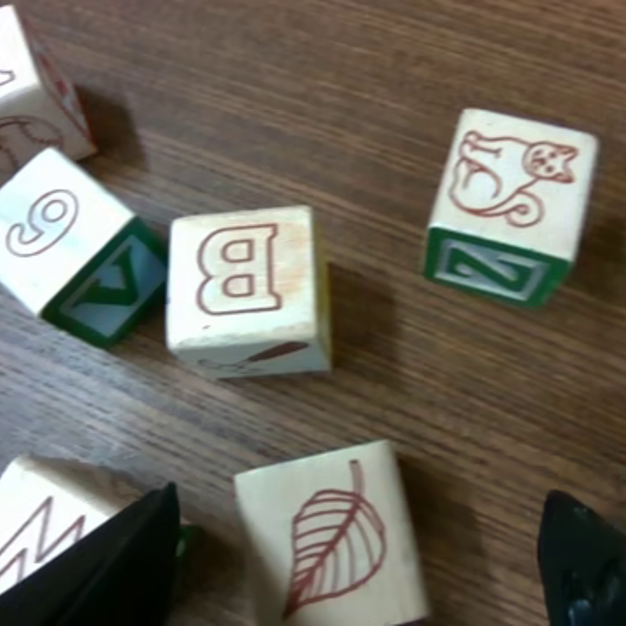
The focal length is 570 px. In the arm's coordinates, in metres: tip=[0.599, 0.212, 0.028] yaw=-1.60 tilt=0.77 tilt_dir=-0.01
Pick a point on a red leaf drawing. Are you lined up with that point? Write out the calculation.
Red leaf drawing: pixel (320, 520)
Where the gripper would land if lowered straight down: (356, 518)
Gap right in the picture: about -0.007 m
Gap up in the picture: about 0.000 m
Picture right, in the arm's axes = (cos(yaw), sin(yaw)) = (cos(-1.60), sin(-1.60)) = (-0.029, -1.000)
Picture up, in the arm's axes = (-sin(yaw), cos(yaw)) = (1.000, -0.029)
Move = gap right * picture right + gap up * picture up = -0.007 * (-0.029, -1.000) + 0.000 * (1.000, -0.029) = (0.000, 0.007) m
Goal = tip + move = (0.599, 0.212) + (0.000, 0.007) = (0.599, 0.219) m
Length of the move = sqrt(0.000^2 + 0.007^2) = 0.007 m
Lined up (within 0.02 m)? 0.007 < 0.02, so yes
